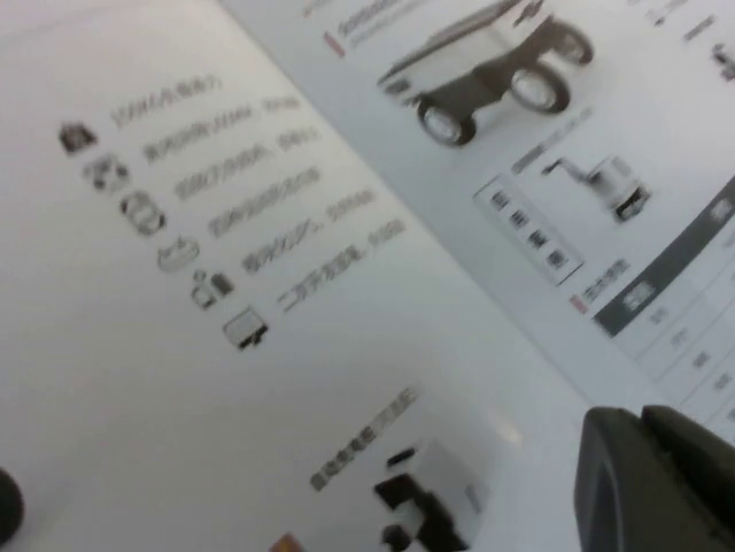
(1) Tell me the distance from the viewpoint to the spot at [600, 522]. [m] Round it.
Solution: 0.10 m
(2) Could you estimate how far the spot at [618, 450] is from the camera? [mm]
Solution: 95 mm
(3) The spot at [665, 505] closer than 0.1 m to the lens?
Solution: Yes
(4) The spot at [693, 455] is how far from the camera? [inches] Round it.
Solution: 4 in
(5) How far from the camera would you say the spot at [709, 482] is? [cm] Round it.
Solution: 9 cm
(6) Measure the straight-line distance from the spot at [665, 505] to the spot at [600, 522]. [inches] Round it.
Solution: 1 in
